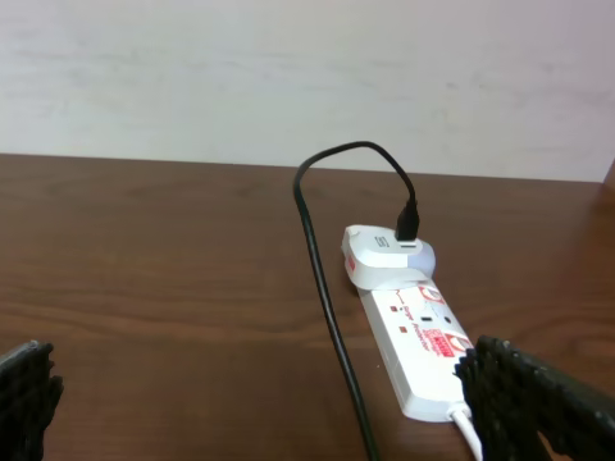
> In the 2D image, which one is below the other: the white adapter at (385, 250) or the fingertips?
The fingertips.
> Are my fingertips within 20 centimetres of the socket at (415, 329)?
No.
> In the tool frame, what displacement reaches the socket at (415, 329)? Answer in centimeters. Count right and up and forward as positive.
[12, -12, 18]
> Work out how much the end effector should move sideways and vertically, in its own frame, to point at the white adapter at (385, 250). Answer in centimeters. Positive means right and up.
[11, -9]
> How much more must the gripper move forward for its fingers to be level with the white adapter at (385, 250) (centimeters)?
23
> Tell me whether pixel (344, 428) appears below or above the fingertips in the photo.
Below.
